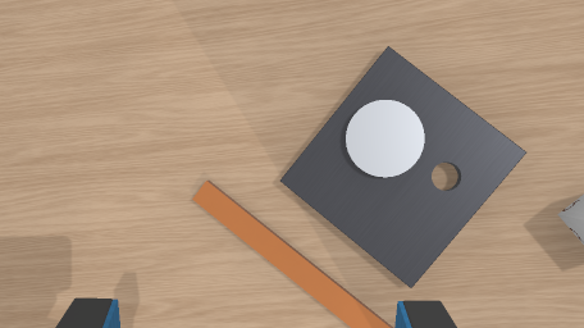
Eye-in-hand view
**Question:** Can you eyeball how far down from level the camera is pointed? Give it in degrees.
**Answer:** 83

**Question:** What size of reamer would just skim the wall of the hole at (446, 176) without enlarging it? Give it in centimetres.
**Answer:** 1.8

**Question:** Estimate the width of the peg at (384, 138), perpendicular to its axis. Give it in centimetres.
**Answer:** 4.8

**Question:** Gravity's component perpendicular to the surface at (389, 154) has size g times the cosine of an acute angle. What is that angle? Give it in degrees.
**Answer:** 0

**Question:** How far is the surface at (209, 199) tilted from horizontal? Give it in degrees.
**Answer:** 0

